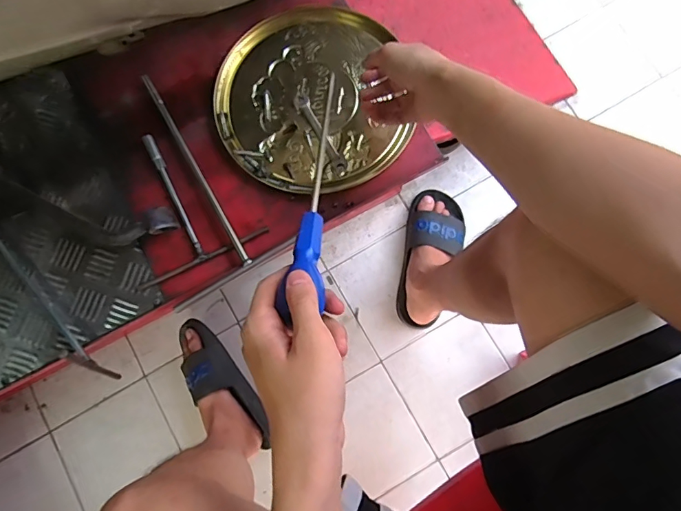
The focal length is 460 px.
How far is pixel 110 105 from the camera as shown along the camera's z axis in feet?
2.026

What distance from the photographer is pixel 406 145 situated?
23.04 inches

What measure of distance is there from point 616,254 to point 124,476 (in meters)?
0.879

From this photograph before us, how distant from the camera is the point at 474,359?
0.839m

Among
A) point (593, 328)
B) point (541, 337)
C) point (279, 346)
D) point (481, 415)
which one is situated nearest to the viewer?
point (279, 346)

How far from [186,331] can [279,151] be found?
396mm

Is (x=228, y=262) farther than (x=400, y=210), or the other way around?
(x=400, y=210)

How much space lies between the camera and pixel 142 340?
2.895ft

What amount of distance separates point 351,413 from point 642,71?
36.53 inches

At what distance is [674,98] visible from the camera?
93.8 cm

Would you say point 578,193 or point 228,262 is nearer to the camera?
point 578,193

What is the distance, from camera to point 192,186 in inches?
23.25

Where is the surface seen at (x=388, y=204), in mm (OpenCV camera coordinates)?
(96, -101, 914)

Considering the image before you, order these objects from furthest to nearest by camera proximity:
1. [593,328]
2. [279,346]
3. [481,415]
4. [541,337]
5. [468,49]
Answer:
1. [468,49]
2. [481,415]
3. [541,337]
4. [593,328]
5. [279,346]

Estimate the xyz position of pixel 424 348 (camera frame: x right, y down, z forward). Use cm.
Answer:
(15.6, 17.2, 85.1)

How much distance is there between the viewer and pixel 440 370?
2.769 ft

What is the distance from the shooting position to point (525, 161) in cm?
34.0

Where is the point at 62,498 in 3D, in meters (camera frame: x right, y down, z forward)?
(-0.506, 0.442, 0.833)

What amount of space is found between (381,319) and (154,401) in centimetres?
45.7

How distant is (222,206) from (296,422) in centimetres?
36.8

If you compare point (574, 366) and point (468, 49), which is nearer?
point (574, 366)

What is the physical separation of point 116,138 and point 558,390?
59.2cm

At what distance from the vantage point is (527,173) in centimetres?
33.9
